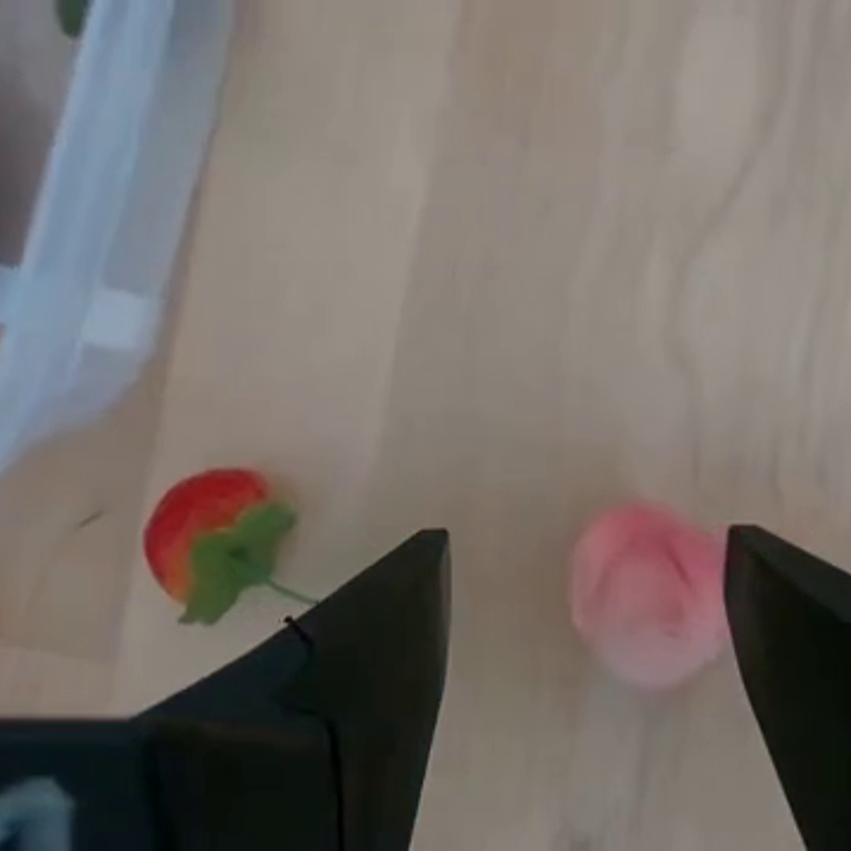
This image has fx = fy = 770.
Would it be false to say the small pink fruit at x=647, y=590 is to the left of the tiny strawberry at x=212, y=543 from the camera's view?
yes

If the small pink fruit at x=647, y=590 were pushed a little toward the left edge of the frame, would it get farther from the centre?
no

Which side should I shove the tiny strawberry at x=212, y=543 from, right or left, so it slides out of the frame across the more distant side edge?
left

